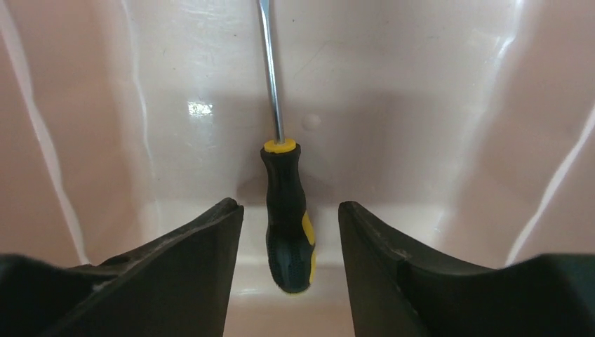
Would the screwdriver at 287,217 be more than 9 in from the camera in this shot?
no
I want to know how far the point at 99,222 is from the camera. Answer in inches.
4.6 in from the camera.
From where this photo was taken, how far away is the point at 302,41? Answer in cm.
About 11.5 cm.
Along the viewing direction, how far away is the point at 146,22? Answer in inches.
4.2 in or so.
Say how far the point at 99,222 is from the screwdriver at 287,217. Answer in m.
Close to 0.075 m.
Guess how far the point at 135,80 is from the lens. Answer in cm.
It's about 11.6 cm away.
